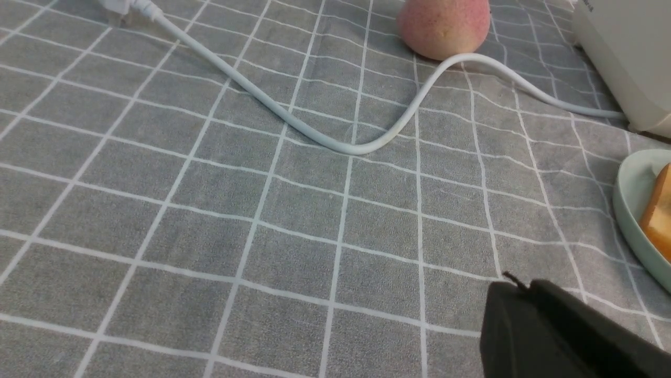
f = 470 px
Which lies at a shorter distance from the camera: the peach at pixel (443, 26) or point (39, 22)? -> Point (39, 22), by the look of it.
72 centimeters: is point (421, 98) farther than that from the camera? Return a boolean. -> false
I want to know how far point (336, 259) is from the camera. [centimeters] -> Close to 24.9 centimeters.
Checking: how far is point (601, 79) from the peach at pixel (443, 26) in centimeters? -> Best guess: 20.2 centimeters.
